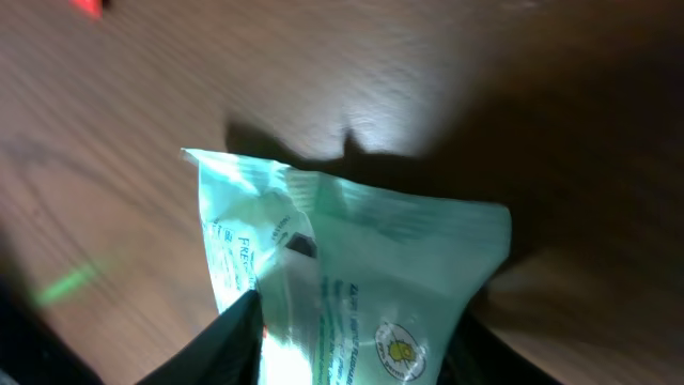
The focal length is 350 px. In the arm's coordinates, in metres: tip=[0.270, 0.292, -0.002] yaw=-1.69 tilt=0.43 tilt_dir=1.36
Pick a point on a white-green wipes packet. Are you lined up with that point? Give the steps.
White-green wipes packet: at (367, 260)
Spot straight below the gripper: (338, 318)
Gap right in the image ≈ 0.009 m
Gap up in the image ≈ 0.024 m
Image right, in the arm's axes = (cos(yaw), sin(yaw)) = (cos(-1.69), sin(-1.69)) = (-0.119, -0.993)
Image up, in the arm's axes = (-sin(yaw), cos(yaw)) = (0.993, -0.119)
Move = gap right × image right + gap up × image up = 0.009 × (-0.119, -0.993) + 0.024 × (0.993, -0.119) = (0.023, -0.012) m
Goal = tip + move = (0.270, 0.292) + (0.023, -0.012) = (0.293, 0.280) m
Distance to move = √(0.023² + (-0.012)²) = 0.026 m
Lined up (within 0.02 m)? 0.026 ≥ 0.02, so no
